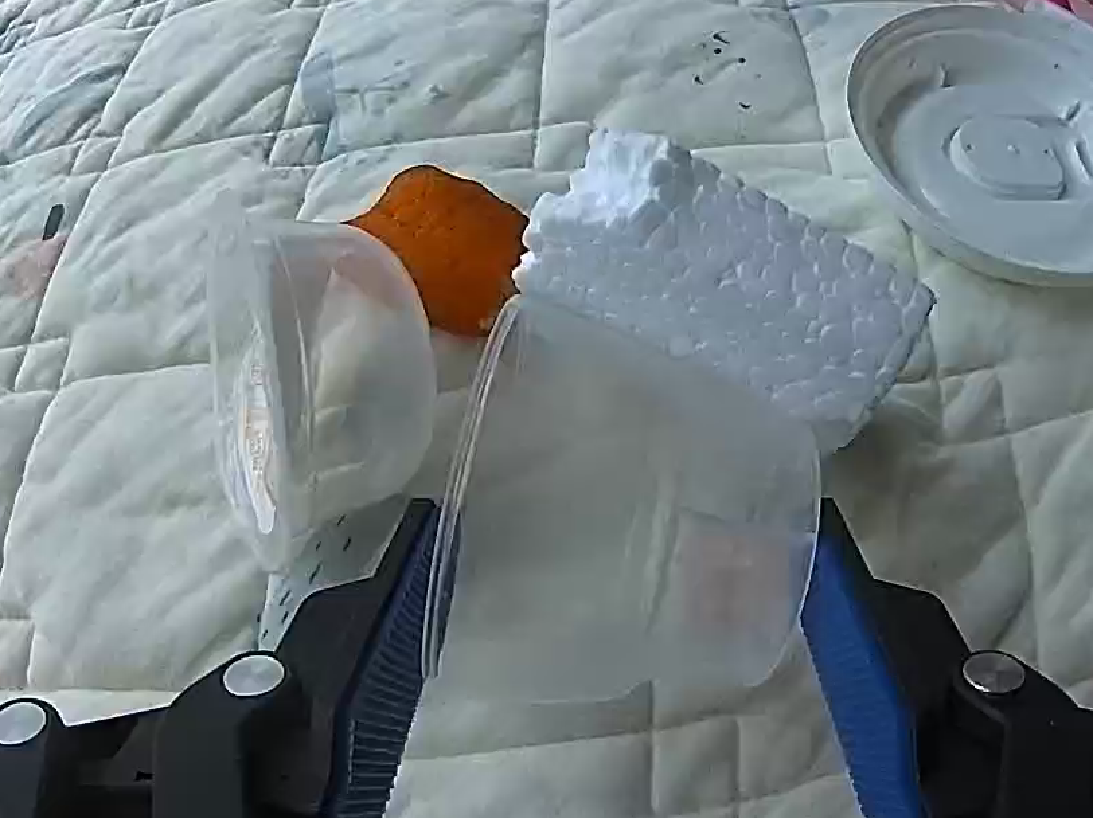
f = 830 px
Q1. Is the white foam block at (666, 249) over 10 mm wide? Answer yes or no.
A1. yes

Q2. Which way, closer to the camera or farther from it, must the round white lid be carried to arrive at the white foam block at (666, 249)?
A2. closer

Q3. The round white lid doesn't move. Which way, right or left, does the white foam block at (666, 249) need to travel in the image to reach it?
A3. right

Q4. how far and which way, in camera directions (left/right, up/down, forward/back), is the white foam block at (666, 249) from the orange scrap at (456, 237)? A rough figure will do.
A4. right by 42 mm; down by 7 mm; back by 53 mm

